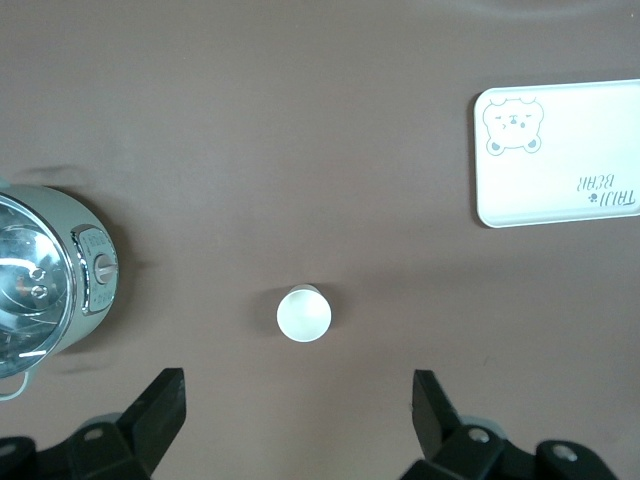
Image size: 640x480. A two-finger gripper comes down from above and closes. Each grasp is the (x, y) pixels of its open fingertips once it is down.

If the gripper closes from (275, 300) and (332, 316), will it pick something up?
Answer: Yes

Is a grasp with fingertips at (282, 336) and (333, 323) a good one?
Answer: Yes

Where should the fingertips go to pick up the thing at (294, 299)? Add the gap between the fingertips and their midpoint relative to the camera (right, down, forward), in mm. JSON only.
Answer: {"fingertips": [[273, 312], [334, 307]], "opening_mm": 90, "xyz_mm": [-28, 97, 571]}

